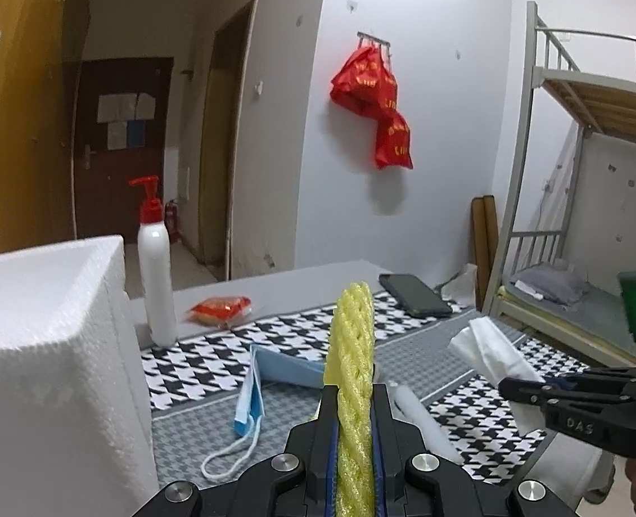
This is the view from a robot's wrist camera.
- camera range to the surface at (272,107) (m): 1.63
- depth reading for the surface at (537,100) (m): 1.89
- d(the surface at (275,261), the surface at (94,331)) (m): 1.60
- depth at the surface at (275,261) (m): 1.73
